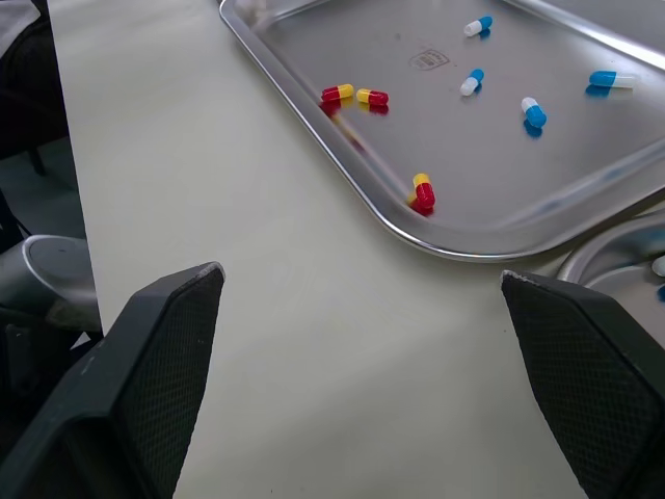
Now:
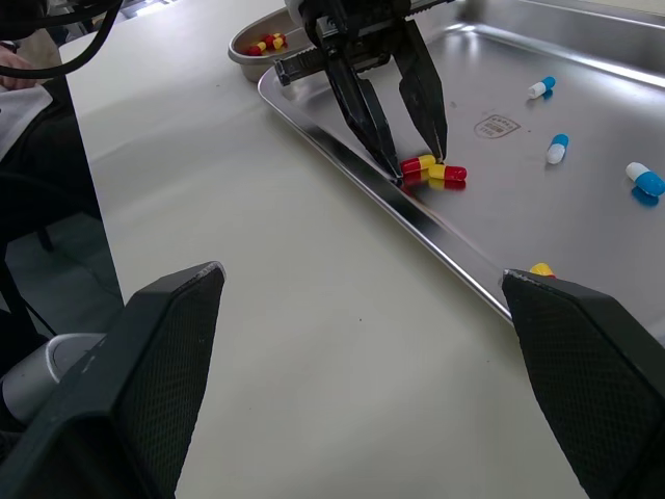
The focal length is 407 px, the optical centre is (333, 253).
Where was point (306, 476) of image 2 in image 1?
hidden
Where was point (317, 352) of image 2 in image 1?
[229, 234]
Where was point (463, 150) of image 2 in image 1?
[394, 79]
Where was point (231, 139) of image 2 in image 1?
[192, 58]
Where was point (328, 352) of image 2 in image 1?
[238, 234]
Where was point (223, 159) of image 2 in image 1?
[183, 75]
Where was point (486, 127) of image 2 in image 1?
[420, 60]
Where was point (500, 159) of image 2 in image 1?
[422, 89]
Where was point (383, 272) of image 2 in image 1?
[297, 176]
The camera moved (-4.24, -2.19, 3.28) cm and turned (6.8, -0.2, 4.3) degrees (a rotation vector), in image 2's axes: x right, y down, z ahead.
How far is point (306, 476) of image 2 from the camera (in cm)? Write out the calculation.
In image 1: hidden, so can't triangulate
Estimated depth ≈ 13.3 cm
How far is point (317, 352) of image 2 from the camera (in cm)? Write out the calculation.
In image 1: (229, 234)
Lens distortion: small
Corrected for the turn = (229, 234) rotated by (-6.8, 0.2, -4.3) degrees = (231, 290)
Disparity in x = 231 − 317 = -86 px
Pixels from centre = 231 − 333 = -102 px
Depth = (focal length × move right − pixels from centre × move ahead) ÷ disparity = (407 × (-4.24) − (-102) × 3.28) ÷ (-86) = (-1725.68 − (-334.56)) ÷ (-86) = -1391.12 ÷ (-86) = 16.2 cm
